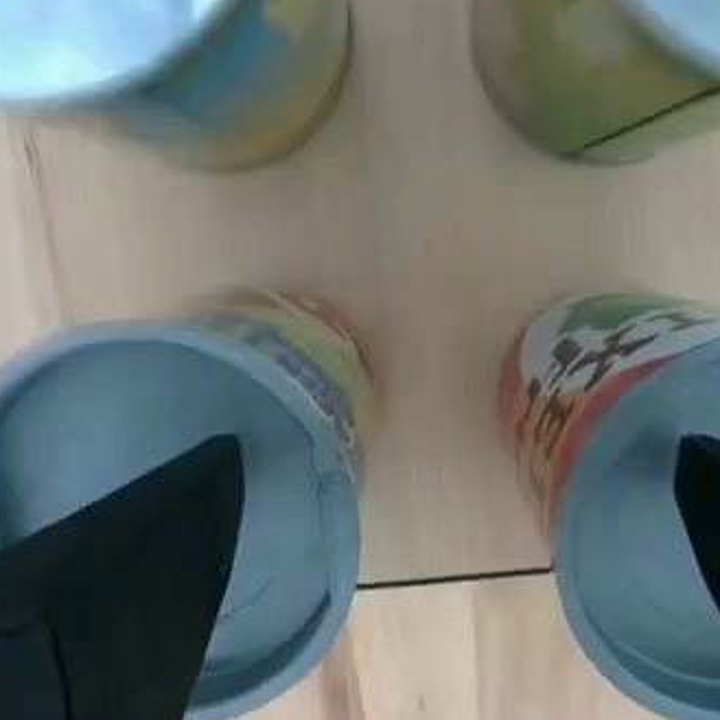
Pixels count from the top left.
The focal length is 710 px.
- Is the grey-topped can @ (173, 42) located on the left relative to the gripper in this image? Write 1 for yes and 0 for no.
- 1
